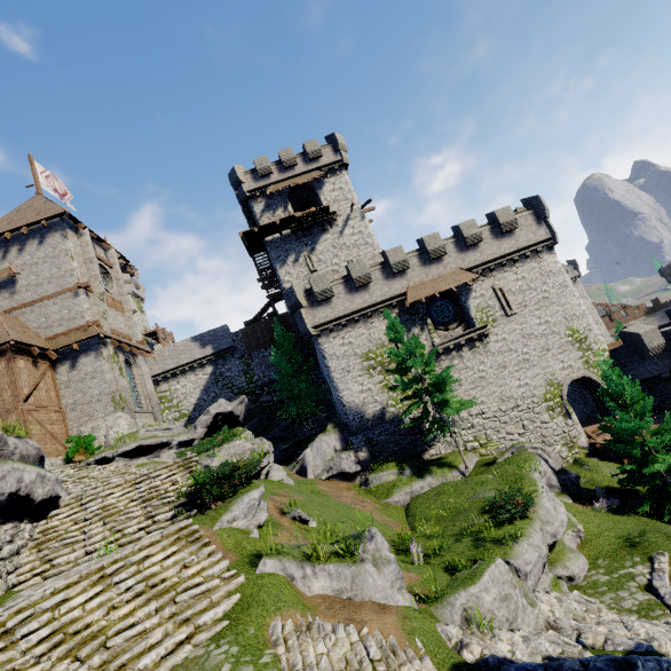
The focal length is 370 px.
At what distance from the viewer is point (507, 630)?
29.1 feet

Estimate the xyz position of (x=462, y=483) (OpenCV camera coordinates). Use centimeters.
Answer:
(663, 777, 1911)

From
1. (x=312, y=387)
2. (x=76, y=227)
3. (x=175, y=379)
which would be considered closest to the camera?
(x=76, y=227)

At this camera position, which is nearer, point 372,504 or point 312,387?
point 372,504

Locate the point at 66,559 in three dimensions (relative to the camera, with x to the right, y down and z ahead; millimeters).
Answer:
(-7693, 6414, 10310)

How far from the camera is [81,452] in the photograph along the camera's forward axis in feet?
63.7

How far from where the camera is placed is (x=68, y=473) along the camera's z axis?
666 inches

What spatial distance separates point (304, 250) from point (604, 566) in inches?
1153

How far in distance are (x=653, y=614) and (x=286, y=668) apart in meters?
12.1

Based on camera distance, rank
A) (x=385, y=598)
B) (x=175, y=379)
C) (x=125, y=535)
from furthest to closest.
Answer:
(x=175, y=379) → (x=125, y=535) → (x=385, y=598)

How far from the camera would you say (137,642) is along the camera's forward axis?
6.73m

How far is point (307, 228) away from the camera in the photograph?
34.2 metres

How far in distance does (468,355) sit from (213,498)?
20.3 m

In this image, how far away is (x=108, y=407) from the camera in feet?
72.7

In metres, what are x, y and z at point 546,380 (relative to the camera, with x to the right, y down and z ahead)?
(15.02, 3.22, 26.13)

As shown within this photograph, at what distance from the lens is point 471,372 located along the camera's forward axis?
86.0ft

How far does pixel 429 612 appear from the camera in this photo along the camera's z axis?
8857 mm

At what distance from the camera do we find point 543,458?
20124 millimetres

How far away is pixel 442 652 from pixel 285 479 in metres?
13.6

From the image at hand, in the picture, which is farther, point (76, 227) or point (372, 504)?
point (76, 227)

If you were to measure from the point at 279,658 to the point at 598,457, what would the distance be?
1025 inches

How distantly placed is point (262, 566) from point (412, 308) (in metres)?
21.5

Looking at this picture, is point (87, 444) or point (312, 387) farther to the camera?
point (312, 387)
